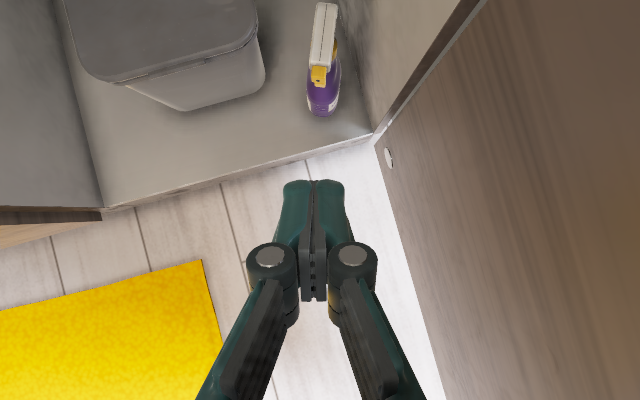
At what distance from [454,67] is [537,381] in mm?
240

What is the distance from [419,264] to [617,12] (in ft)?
1.408

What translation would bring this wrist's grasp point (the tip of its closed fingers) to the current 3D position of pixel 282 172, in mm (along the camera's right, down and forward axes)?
(-79, -69, 604)

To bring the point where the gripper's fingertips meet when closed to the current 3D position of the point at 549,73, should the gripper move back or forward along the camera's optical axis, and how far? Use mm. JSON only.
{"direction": "forward", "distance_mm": 24}

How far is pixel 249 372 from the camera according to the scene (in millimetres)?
76

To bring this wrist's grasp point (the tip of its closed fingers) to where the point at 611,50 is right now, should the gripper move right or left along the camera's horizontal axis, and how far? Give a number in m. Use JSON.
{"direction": "right", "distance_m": 0.112}

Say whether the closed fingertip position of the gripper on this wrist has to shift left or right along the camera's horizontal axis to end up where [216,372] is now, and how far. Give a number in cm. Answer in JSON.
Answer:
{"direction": "left", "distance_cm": 2.0}

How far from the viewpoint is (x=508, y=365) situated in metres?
0.296

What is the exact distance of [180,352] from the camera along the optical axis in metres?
0.724

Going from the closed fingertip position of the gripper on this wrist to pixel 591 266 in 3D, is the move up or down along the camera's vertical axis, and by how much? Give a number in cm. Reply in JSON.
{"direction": "down", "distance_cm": 2.4}

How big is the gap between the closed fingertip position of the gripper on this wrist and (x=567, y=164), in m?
0.128

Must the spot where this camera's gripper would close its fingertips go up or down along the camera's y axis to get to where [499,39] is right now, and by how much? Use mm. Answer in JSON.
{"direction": "up", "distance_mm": 98}

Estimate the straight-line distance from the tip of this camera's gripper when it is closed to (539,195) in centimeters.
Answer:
13.8

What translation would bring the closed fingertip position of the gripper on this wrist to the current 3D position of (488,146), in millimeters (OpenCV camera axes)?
(117, -45, 95)

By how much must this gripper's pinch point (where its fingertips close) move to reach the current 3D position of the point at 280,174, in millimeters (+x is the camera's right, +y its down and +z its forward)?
(-84, -65, 604)

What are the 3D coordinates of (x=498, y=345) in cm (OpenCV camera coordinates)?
(16.1, 13.1, 30.6)

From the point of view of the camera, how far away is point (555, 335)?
0.214m

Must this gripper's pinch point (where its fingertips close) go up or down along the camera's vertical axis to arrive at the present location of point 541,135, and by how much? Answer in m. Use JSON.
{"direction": "up", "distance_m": 0.043}

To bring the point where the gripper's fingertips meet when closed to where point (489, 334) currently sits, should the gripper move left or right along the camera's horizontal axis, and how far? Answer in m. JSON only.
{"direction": "right", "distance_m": 0.162}

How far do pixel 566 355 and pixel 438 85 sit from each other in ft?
0.690
